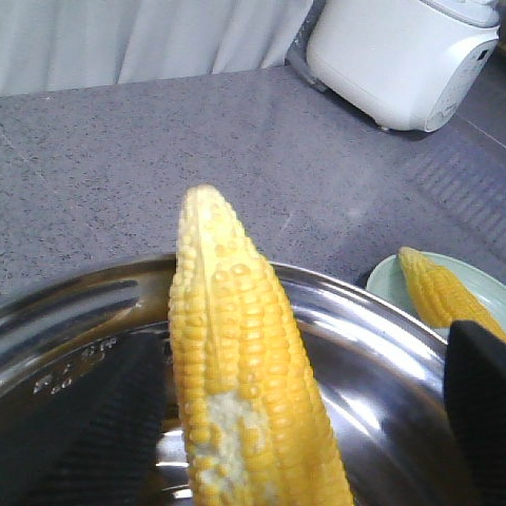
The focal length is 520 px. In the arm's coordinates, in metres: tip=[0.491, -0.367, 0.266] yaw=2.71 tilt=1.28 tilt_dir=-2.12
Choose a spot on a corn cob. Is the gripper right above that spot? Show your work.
Corn cob: at (260, 445)
Going straight down, the gripper lands at: (231, 468)
Gap right in the picture ~ 0.005 m
Gap up in the picture ~ 0.003 m
Picture right, in the arm's axes = (cos(yaw), sin(yaw)) = (cos(2.71), sin(2.71)) = (-0.908, 0.418)
Picture up, in the arm's axes = (-sin(yaw), cos(yaw)) = (-0.418, -0.908)
Move = gap right * picture right + gap up * picture up = 0.005 * (-0.908, 0.418) + 0.003 * (-0.418, -0.908) = (-0.006, -0.001) m
Goal = tip + move = (0.491, -0.367) + (-0.006, -0.001) = (0.485, -0.368) m
Length of the move = sqrt((-0.006)**2 + (-0.001)**2) = 0.006 m
Lined up (within 0.02 m)? 0.006 < 0.02, so yes
